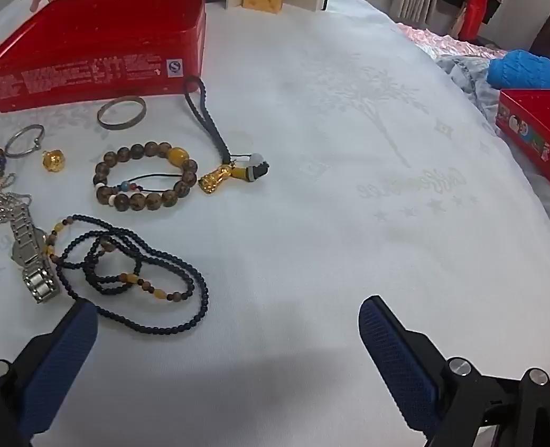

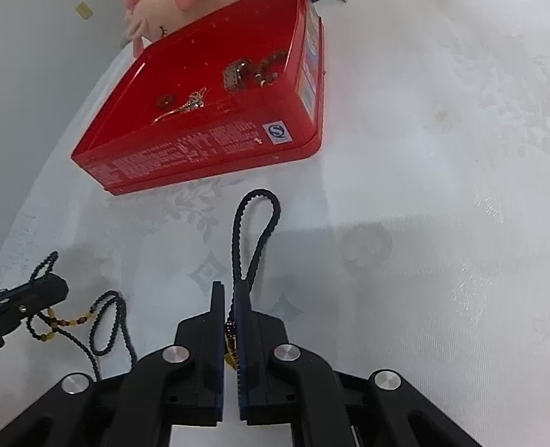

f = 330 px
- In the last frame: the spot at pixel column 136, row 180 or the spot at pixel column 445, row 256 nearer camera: the spot at pixel column 445, row 256
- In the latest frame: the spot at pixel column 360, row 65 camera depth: 27.1 centimeters
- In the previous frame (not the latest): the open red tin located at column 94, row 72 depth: 25.3 centimeters
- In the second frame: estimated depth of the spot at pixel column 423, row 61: 23.9 centimeters
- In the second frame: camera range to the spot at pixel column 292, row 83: 19.7 centimeters
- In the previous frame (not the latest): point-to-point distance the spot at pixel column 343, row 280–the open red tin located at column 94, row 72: 28.8 centimeters
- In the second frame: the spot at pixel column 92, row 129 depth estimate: 31.5 centimeters
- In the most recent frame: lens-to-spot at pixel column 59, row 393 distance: 5.6 centimeters
